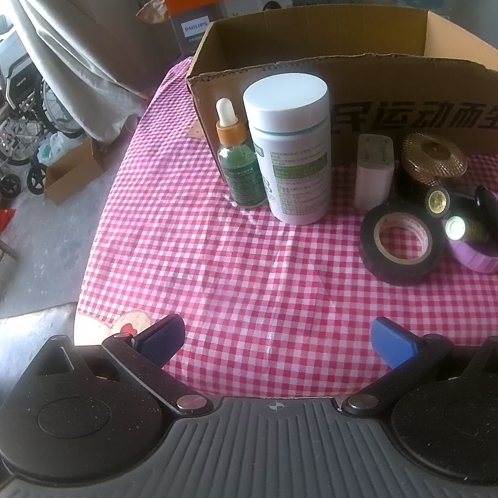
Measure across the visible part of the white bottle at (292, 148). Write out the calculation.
Physical size ≈ 4.7 cm
Edges: (257, 156), (330, 141)
Size in pixels = √((330 - 257)² + (156 - 141)²) = 75 px
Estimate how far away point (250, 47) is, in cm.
31.3
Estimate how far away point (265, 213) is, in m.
0.237
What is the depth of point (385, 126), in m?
0.214
